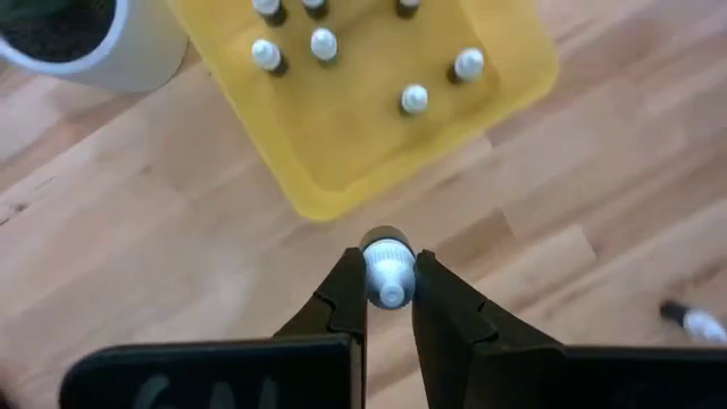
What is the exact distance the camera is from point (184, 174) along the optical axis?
292 mm

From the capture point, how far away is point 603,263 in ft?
0.999

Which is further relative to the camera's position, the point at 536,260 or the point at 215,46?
the point at 536,260

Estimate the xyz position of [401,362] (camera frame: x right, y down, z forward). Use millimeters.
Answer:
(30, 133, 315)

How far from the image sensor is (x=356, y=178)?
0.962ft

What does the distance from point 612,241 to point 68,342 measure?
466 mm

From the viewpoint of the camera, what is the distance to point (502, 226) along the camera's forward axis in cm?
30.0

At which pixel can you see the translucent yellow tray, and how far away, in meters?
(342,136), 0.289 meters

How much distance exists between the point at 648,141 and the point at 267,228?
0.313 m

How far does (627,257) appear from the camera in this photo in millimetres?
304

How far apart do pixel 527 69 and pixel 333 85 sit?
151 mm

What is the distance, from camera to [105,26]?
210 millimetres

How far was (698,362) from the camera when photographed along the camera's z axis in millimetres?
37

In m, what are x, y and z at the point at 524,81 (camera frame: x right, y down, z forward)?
(0.123, -0.099, 0.284)

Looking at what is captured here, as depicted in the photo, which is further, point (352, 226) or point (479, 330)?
point (352, 226)

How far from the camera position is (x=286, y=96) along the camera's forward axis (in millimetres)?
284

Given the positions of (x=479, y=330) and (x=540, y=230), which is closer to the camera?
(x=479, y=330)

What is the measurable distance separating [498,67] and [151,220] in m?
0.301

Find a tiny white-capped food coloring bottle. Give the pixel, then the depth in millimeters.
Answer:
[386,270], 95 millimeters
